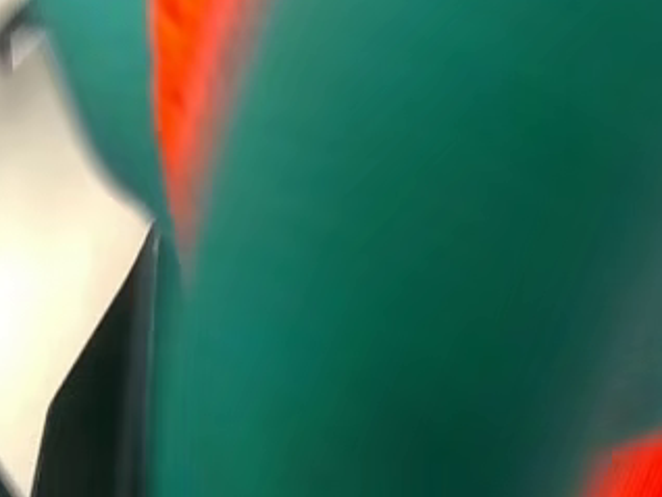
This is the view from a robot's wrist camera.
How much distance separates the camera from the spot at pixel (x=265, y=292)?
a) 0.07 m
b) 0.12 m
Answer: a
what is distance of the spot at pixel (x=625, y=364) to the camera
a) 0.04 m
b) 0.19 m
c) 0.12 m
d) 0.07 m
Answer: d
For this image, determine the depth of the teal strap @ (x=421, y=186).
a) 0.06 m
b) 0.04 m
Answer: a
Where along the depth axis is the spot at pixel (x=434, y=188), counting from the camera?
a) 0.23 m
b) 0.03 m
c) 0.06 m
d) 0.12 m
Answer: c
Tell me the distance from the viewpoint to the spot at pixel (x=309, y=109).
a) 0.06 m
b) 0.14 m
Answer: a
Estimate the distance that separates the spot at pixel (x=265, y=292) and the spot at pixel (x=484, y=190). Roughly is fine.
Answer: 0.02 m
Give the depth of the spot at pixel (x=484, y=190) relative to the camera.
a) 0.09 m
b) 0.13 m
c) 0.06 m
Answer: c
